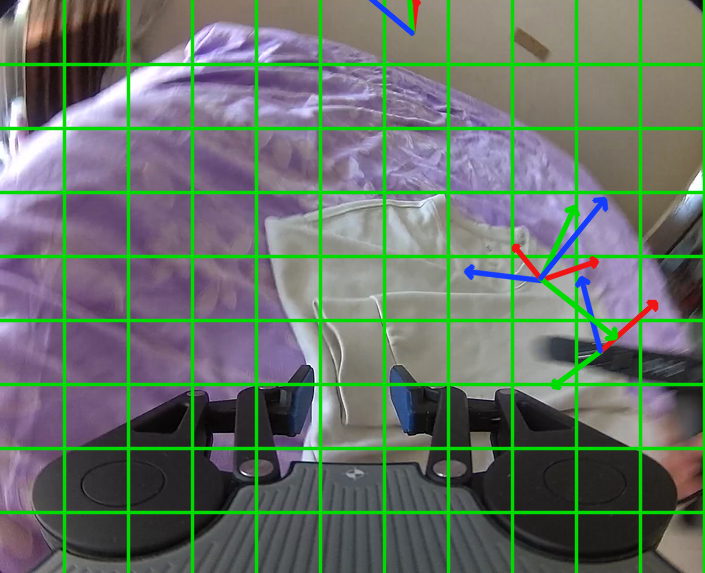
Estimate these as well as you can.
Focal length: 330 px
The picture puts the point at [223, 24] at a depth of 49 cm.
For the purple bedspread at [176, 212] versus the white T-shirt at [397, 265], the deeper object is the white T-shirt.
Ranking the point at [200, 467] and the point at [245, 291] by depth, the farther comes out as the point at [245, 291].
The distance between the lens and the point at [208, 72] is 39 cm.
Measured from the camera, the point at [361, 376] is 23 cm away.
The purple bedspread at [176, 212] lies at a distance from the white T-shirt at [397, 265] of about 21 cm.
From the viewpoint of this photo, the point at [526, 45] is 122 cm away.
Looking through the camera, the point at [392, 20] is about 121 cm away.
